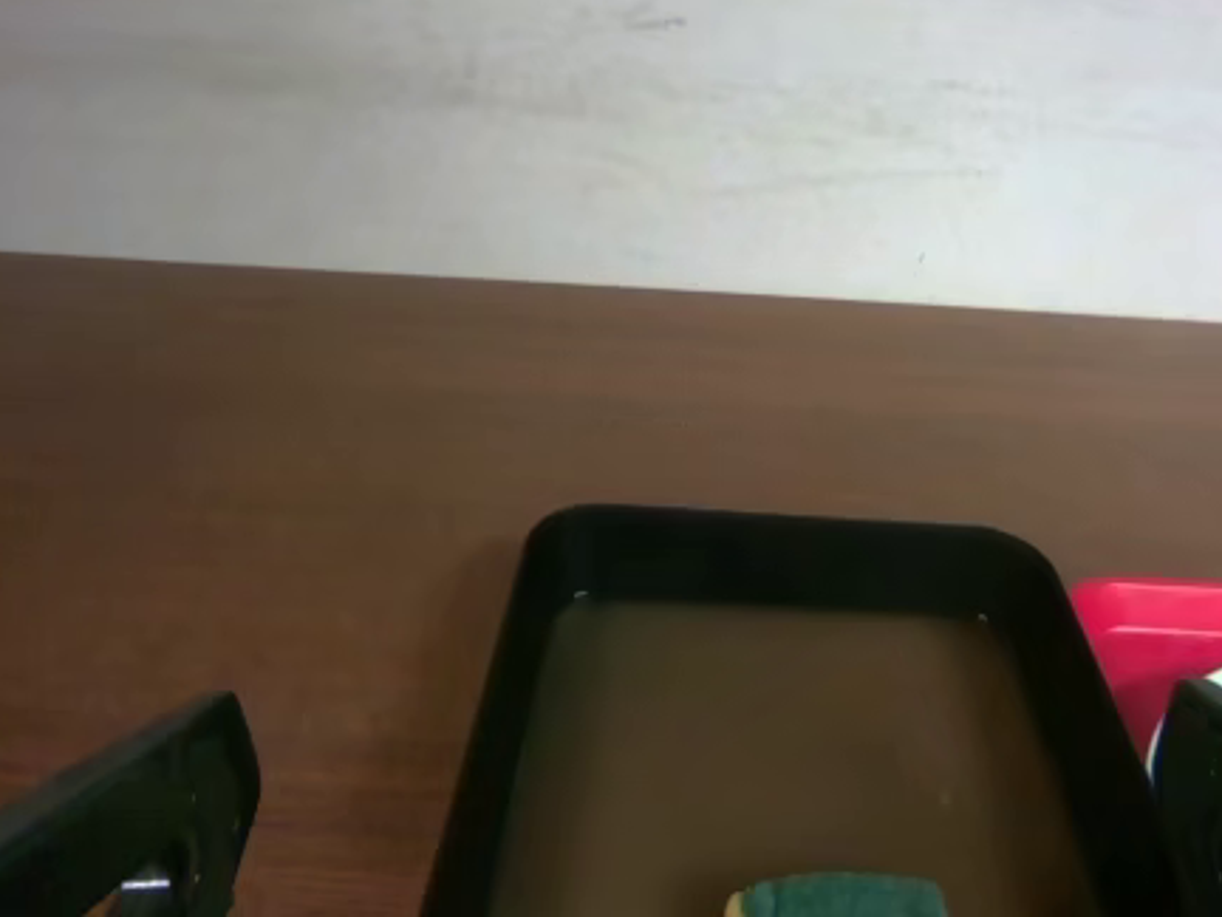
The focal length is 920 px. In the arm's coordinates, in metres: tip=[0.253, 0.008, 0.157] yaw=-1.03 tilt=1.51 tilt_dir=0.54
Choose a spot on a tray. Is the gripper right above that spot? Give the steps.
Tray: at (719, 748)
Where the gripper would land: below the image
Error right in the image ≈ 0.011 m
Error up in the image ≈ 0.131 m
Image right, in the arm's axes = (cos(yaw), sin(yaw)) = (cos(-1.03), sin(-1.03)) = (0.515, -0.857)
Image up, in the arm's axes = (-sin(yaw), cos(yaw)) = (0.857, 0.515)
Move = error right × image right + error up × image up = 0.011 × (0.515, -0.857) + 0.131 × (0.857, 0.515) = (0.118, 0.058) m
New position = tip + move = (0.253, 0.008) + (0.118, 0.058) = (0.371, 0.066) m
Distance to move = √(0.118² + 0.058²) = 0.131 m
Lined up (within 0.02 m)? 0.131 ≥ 0.02, so no
